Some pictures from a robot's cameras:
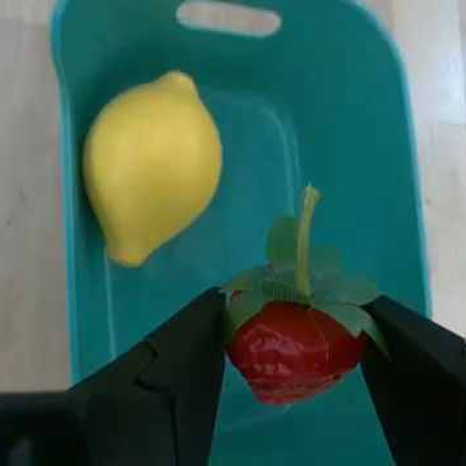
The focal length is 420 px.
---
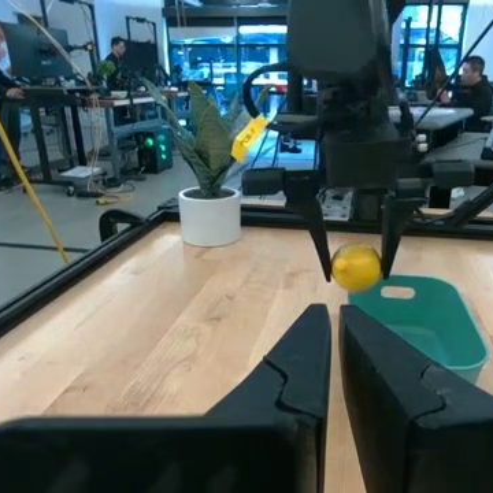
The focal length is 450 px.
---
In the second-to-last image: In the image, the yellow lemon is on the left.
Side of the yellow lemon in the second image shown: right.
